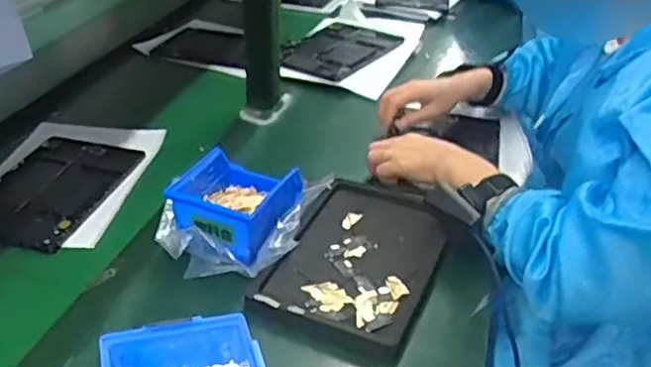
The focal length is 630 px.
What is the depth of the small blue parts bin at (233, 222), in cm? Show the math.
Endpoints: (169, 184), (267, 239)
Real span ≈ 12.8 cm
Span in pixels = √((267 − 169)² + (239 − 184)²) = 112 px
Depth = focal length × real span ÷ span in pixels = 630 × 12.8 ÷ 112 = 72.0 cm
